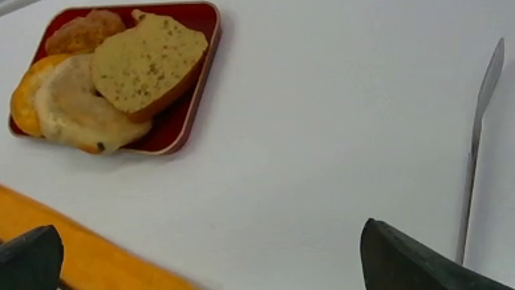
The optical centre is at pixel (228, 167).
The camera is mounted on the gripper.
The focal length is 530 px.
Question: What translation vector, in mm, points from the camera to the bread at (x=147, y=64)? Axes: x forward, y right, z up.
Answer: (488, -75, 95)

